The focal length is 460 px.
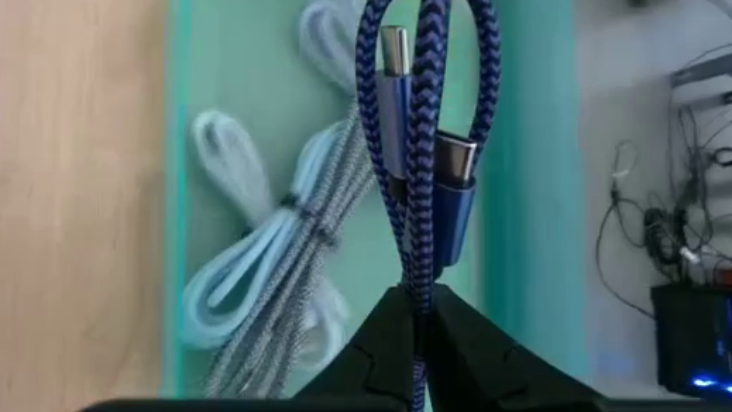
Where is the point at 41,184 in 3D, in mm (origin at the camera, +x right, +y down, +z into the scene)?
(-114, -8, 161)

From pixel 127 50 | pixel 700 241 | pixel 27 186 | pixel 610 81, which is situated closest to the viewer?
pixel 27 186

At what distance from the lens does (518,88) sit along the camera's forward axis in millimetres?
250

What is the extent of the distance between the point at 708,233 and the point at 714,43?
112.6 centimetres

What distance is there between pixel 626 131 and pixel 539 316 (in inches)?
83.25

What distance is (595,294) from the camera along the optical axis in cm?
177.1

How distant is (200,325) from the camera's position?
158 millimetres

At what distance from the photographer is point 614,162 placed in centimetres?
193.6

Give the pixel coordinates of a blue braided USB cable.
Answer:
(409, 138)

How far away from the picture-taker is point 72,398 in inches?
6.21

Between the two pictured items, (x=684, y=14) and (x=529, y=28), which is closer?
(x=529, y=28)

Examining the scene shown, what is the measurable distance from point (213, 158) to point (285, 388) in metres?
0.099

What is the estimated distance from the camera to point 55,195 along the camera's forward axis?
163 millimetres

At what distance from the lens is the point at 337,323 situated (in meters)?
0.198

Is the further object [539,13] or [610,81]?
[610,81]

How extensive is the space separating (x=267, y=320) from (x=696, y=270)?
246.3 cm

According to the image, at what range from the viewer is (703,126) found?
2.427 metres

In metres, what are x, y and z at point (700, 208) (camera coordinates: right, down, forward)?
(1.705, 0.012, 2.309)
